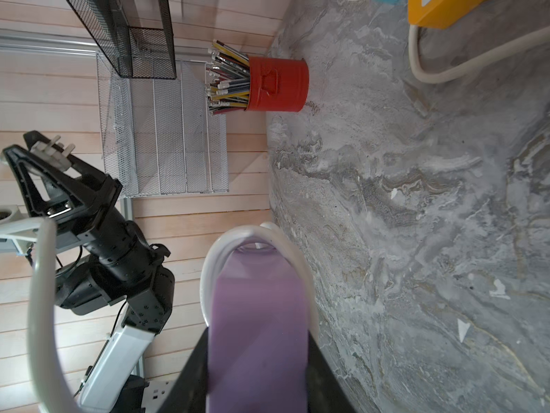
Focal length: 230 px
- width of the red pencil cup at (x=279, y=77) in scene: 4 inches.
